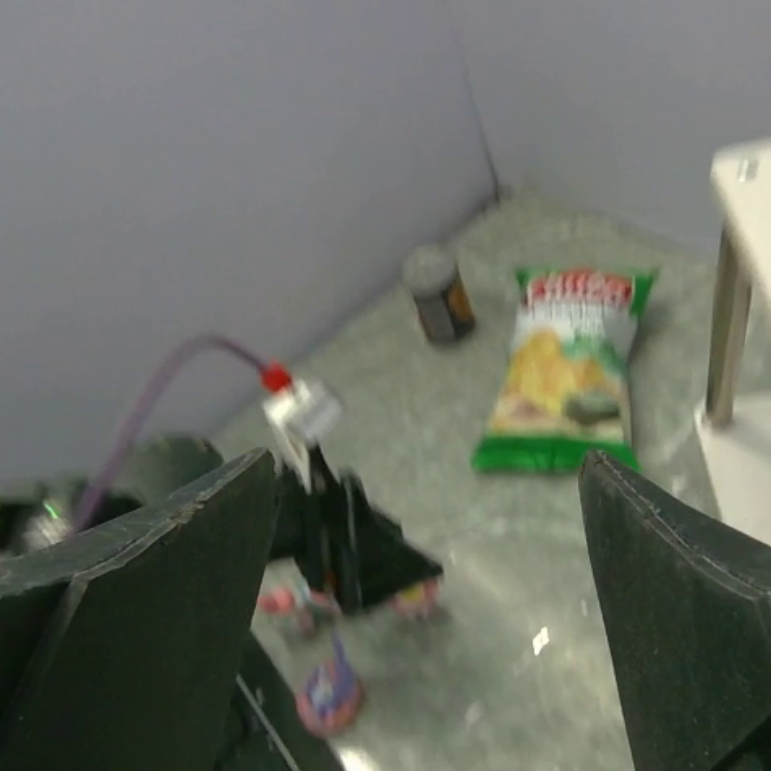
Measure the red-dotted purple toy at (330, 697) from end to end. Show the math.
Physical span ~ 6.9 cm
Endpoints: (311, 729), (351, 666)
Span in pixels = sqrt((351 - 311)**2 + (729 - 666)**2) = 75 px
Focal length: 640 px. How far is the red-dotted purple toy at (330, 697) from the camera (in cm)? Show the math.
Depth = focal length * physical span / span in pixels = 640 * 6.9 / 75 = 58.9 cm
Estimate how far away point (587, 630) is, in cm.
59.0
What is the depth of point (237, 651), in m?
0.12
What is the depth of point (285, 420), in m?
0.43
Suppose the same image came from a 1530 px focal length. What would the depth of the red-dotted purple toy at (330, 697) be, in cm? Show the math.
Depth = focal length * physical span / span in pixels = 1530 * 6.9 / 75 = 140.8 cm
